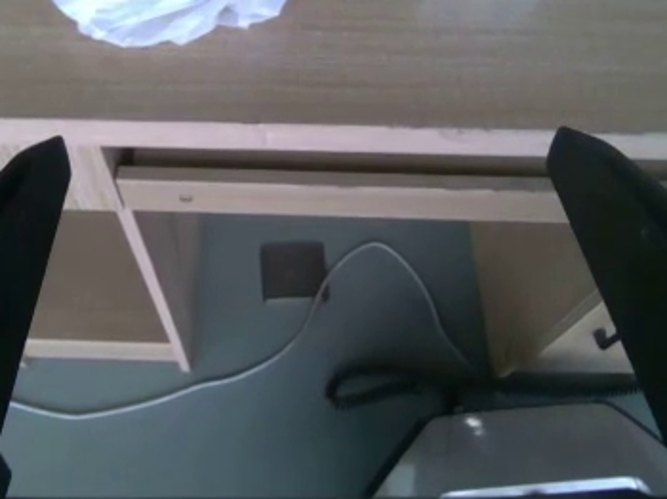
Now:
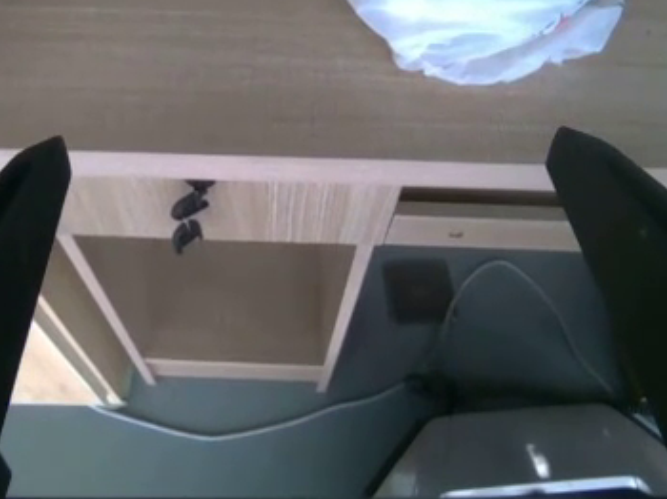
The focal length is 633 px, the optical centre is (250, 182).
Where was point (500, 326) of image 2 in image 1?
[368, 306]
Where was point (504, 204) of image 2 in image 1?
[228, 168]
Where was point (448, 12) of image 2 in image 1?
out of view
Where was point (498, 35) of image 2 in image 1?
out of view
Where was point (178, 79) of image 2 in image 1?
out of view
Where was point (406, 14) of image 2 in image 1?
out of view
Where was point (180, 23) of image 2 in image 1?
out of view
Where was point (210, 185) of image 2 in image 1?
out of view
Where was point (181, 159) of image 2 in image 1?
out of view
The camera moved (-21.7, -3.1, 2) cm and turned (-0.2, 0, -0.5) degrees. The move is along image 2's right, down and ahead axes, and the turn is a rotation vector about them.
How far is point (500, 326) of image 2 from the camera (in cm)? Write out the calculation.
Match in image 1: (368, 306)
Lens distortion: small
Without the rotation = (368, 306) rotated by (0.2, 0, 0.5) degrees = (367, 305)
Disparity in x = 367 - 500 = -133 px
Pixels from centre = 367 - 250 = 117 px
Depth = (focal length × move right - pixels from centre × move ahead) / disparity = (633 × (-21.7) - 117 × 2) / (-133) = (-13736.1 - 234) / (-133) = -13970.1 / (-133) = 105.0 cm
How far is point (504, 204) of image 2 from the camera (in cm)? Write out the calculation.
Match in image 1: (228, 168)
Lens distortion: small
Without the rotation = (228, 168) rotated by (0.2, 0, 0.5) degrees = (228, 166)
Disparity in x = 228 - 504 = -276 px
Pixels from centre = 228 - 250 = -22 px
Depth = (focal length × move right - pixels from centre × move ahead) / disparity = (633 × (-21.7) - (-22) × 2) / (-276) = (-13736.1 - (-44)) / (-276) = -13692.1 / (-276) = 49.6 cm
